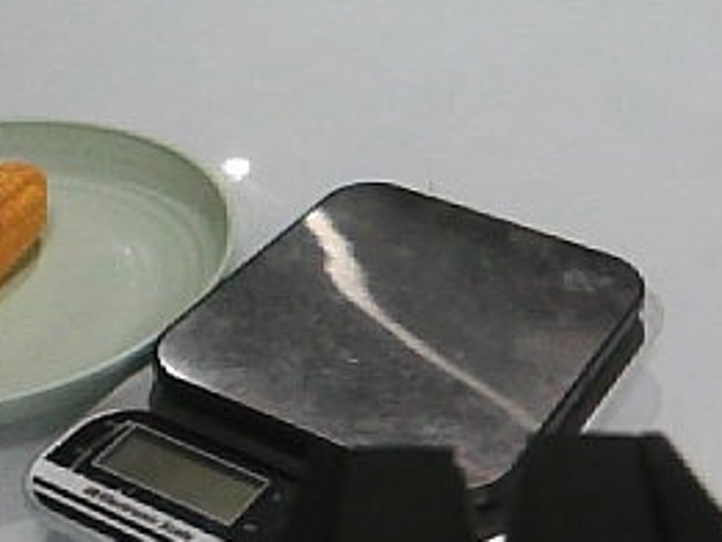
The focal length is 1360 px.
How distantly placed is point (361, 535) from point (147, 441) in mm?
361

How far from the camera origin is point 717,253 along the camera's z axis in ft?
1.895

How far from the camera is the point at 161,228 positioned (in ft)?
1.908

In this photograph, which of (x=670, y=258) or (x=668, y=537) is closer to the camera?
(x=668, y=537)

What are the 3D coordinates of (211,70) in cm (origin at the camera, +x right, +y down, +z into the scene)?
(-7.9, -10.7, 72.4)

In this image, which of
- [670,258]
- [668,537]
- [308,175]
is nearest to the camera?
[668,537]

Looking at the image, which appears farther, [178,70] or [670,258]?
[178,70]

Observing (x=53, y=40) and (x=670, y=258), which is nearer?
(x=670, y=258)

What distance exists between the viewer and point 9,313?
0.536 metres

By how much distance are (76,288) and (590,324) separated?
20.7 centimetres

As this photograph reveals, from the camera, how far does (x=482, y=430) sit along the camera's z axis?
433 millimetres

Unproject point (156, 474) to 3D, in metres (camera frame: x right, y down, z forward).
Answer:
(-0.064, 0.063, 0.440)

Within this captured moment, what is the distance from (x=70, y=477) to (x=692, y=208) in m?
0.306

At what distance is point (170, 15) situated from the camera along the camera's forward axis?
0.780m

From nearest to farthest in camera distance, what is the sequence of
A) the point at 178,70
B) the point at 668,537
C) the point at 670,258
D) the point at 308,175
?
the point at 668,537 < the point at 670,258 < the point at 308,175 < the point at 178,70

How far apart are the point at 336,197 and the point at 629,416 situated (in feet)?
0.472

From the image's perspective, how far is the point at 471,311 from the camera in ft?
1.584

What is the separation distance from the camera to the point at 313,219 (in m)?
0.530

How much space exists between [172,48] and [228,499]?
37.5 centimetres

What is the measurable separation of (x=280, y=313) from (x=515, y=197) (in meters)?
0.171

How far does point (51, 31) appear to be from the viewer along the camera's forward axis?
76.3 centimetres

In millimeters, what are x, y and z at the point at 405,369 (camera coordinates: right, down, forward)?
(15, 33, 457)

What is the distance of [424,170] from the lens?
0.636 meters
